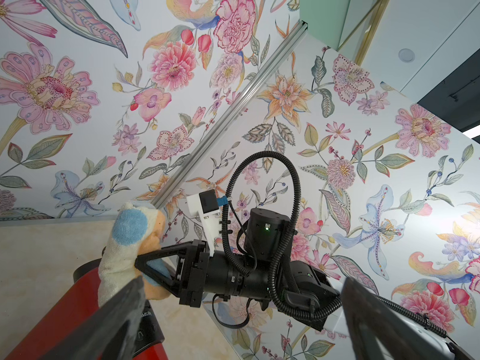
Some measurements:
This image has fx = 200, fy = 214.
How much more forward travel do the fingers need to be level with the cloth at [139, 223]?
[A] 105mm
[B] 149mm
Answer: [B] 149mm
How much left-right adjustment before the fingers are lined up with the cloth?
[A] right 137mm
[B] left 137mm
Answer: [B] left 137mm
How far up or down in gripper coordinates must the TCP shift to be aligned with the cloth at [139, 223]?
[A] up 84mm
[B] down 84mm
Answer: [B] down 84mm
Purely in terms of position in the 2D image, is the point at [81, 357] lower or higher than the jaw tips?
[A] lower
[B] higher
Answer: [A] lower
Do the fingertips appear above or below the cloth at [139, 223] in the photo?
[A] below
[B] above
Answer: [A] below
